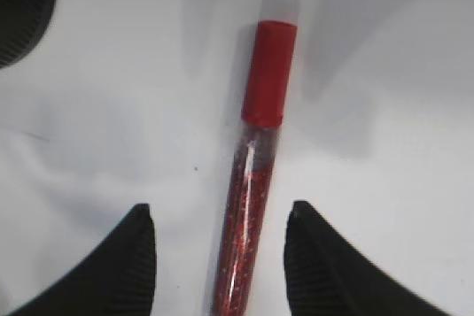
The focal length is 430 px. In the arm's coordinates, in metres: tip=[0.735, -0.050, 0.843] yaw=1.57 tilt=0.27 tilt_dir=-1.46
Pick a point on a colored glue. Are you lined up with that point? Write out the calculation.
Colored glue: at (256, 192)
Where the gripper would land: (241, 155)
Offset right in the picture ≈ 0.006 m
Offset up in the picture ≈ -0.013 m
Picture right, in the arm's axes = (cos(yaw), sin(yaw)) = (cos(1.57), sin(1.57)) = (0.001, 1.000)
Picture up, in the arm's axes = (-sin(yaw), cos(yaw)) = (-1.000, 0.001)
Move = offset right × picture right + offset up × picture up = 0.006 × (0.001, 1.000) + (-0.013) × (-1.000, 0.001) = (0.013, 0.006) m
Target = tip + move = (0.735, -0.050) + (0.013, 0.006) = (0.748, -0.044) m
Length of the move = √(0.013² + 0.006²) = 0.014 m
Lined up (within 0.02 m)? 0.014 < 0.02, so yes
